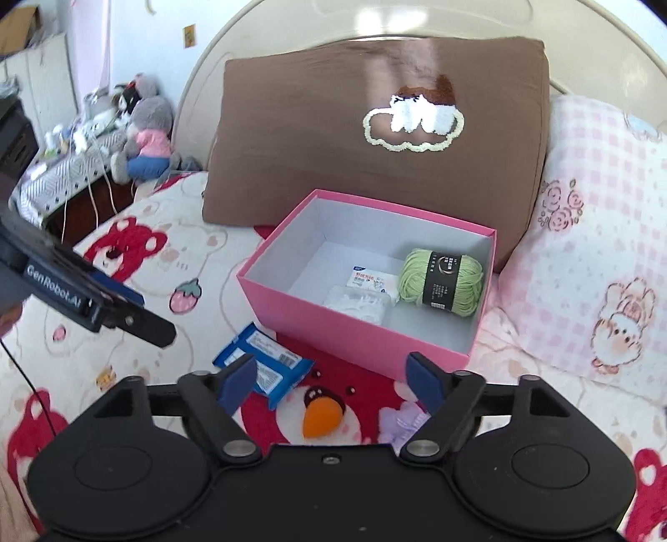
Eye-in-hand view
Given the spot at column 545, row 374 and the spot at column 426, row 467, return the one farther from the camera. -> The spot at column 545, row 374.
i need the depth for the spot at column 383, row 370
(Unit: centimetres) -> The spot at column 383, row 370 sits about 36.4 centimetres away.
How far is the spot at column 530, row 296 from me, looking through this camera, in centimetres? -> Roughly 34.4 centimetres.
